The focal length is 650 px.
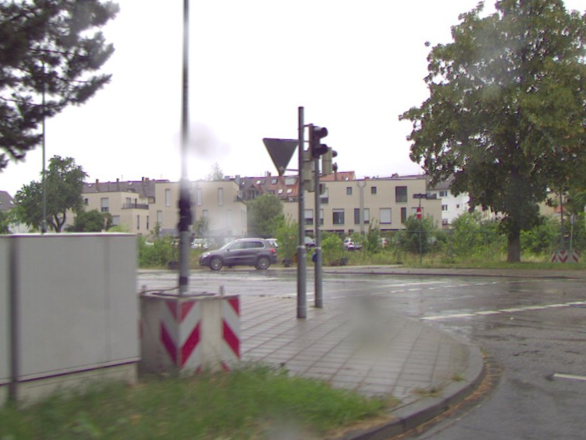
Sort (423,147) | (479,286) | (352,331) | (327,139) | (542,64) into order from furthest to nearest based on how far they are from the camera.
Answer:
1. (423,147)
2. (542,64)
3. (479,286)
4. (327,139)
5. (352,331)

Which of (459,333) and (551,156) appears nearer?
(459,333)

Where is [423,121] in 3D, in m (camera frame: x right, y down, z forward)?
(6.30, -4.67, 33.61)

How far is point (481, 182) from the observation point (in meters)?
30.5

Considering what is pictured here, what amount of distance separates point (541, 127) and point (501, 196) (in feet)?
10.7

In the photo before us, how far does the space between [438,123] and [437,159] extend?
8.99 feet

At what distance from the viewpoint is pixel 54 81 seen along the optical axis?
12295 millimetres

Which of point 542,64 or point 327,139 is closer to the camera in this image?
point 327,139

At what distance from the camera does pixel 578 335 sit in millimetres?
9407

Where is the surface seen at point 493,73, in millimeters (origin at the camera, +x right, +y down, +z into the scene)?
(8923, -6411, 31333)

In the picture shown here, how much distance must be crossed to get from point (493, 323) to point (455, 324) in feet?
2.31

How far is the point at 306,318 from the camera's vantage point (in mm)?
10476

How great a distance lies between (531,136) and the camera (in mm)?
27770

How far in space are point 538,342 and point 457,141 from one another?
20.8 metres

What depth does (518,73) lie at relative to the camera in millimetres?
30382

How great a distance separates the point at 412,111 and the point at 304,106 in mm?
21153

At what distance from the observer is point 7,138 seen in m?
11.3

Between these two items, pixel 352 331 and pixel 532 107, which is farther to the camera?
pixel 532 107

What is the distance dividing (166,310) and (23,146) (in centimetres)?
711

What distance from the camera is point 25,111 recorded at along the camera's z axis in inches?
514

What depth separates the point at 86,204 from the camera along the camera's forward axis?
5.11 m

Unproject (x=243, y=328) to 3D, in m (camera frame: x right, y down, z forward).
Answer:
(-0.71, 1.44, 8.99)

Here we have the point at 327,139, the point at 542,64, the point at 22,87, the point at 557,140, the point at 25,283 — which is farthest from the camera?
the point at 542,64
